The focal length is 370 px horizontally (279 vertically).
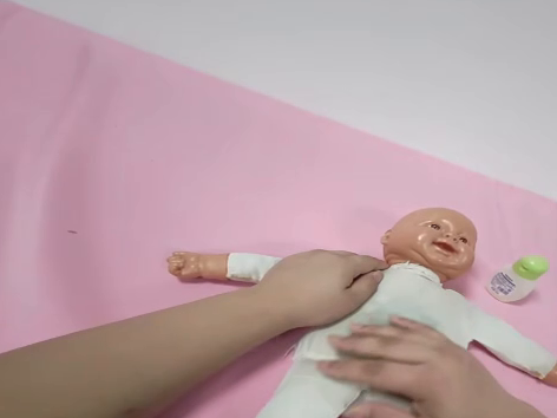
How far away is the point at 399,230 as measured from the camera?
0.43 m

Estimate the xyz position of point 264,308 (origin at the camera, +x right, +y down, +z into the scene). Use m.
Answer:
(-0.015, 0.108, 0.316)

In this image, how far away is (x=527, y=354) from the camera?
12.52 inches

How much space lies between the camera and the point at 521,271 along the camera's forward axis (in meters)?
0.39

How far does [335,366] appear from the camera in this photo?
256 mm

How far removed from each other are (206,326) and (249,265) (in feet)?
0.42

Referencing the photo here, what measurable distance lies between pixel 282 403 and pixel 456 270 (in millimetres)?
249

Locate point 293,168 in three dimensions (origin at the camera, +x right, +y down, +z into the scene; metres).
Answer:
(0.028, -0.080, 0.655)

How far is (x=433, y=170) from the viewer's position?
74.6cm

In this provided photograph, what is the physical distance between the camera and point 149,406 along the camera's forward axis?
0.27 meters

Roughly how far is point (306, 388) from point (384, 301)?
0.13m

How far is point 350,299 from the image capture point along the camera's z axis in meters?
0.34

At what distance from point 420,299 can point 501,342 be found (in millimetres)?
125

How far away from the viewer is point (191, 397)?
31.7cm

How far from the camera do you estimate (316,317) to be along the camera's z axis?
32.5cm

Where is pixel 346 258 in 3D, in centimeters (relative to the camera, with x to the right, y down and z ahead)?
(6.1, 6.0, 36.2)
